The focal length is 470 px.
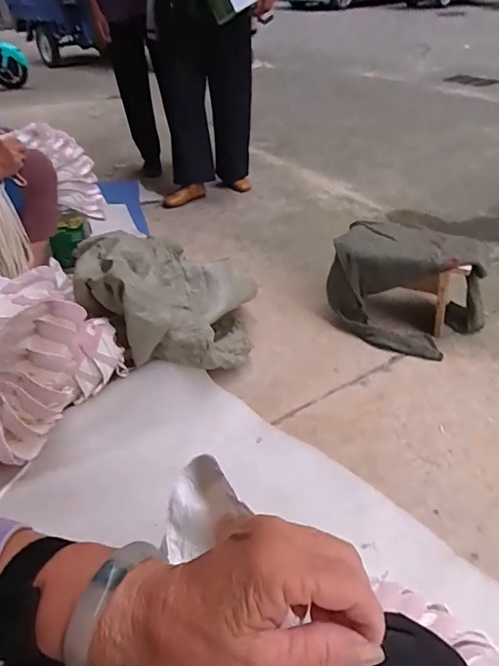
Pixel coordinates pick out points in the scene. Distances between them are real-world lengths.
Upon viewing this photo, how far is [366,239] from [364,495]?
69.1 centimetres

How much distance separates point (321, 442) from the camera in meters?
1.04

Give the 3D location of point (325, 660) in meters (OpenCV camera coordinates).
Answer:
(0.033, 0.140, 0.199)

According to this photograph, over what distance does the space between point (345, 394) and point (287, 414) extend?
15.8 centimetres

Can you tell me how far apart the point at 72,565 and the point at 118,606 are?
0.04m

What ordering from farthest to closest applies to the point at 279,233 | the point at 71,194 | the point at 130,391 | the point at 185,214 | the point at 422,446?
1. the point at 185,214
2. the point at 279,233
3. the point at 71,194
4. the point at 130,391
5. the point at 422,446

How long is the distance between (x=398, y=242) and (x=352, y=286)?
0.540 ft

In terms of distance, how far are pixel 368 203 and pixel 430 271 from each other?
0.94 m

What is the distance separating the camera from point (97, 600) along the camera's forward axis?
219 millimetres

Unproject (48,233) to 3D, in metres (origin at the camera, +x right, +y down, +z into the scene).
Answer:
(-0.550, -0.274, 1.287)

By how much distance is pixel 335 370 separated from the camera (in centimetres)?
120.0

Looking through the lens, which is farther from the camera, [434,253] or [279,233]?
[279,233]

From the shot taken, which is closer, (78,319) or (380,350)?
(78,319)

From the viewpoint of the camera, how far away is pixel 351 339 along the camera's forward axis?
1.29 meters

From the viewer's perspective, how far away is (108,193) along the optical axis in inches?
76.88

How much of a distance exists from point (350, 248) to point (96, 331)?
0.70 m

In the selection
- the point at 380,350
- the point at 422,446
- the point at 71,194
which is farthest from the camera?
the point at 71,194

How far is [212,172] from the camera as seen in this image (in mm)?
2304

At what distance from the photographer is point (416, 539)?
2.705 feet

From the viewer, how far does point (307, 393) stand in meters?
1.14

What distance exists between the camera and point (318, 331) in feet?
4.28

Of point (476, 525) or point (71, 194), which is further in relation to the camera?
point (71, 194)

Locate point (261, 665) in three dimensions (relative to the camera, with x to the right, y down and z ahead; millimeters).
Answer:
(5, 138, 193)
